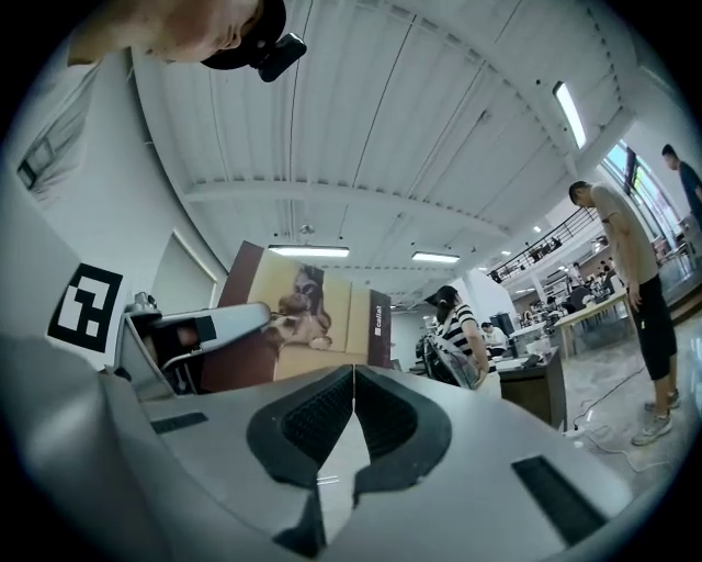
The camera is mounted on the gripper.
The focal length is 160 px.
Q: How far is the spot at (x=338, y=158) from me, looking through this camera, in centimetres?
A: 151.3 centimetres
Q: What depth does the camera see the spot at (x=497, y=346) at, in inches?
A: 107.3 inches
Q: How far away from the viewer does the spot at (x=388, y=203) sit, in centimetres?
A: 194.2 centimetres
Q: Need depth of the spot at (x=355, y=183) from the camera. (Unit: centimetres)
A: 182.1 centimetres
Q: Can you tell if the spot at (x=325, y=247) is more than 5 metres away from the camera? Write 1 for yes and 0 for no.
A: 0
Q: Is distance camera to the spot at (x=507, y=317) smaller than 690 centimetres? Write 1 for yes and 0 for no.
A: 1
